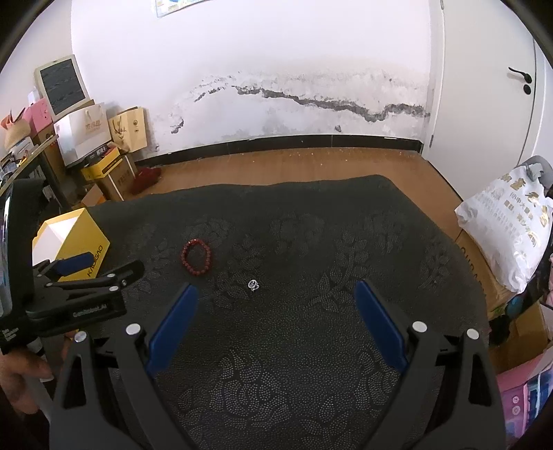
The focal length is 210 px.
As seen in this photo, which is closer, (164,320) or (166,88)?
(164,320)

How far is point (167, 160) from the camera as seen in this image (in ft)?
5.120

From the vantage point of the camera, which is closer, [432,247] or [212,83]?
[432,247]

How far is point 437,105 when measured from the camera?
3.359 ft

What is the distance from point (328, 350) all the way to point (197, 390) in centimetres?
16.4

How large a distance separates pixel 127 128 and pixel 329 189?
1587 millimetres

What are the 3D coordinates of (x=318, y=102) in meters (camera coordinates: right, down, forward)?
(0.287, -0.866, 1.279)

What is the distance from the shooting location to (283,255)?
313mm

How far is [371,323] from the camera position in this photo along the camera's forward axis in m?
0.089

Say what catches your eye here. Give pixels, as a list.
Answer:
- bracelet (196, 258)

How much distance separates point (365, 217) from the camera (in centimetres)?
35.4

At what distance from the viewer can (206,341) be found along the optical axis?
226 millimetres

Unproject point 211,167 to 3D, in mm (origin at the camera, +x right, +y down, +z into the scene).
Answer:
(-481, -437, 1456)

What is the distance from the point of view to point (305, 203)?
15.52 inches

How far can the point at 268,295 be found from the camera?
270 mm

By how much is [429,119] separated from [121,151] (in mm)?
2377

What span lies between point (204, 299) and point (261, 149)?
1.445 metres
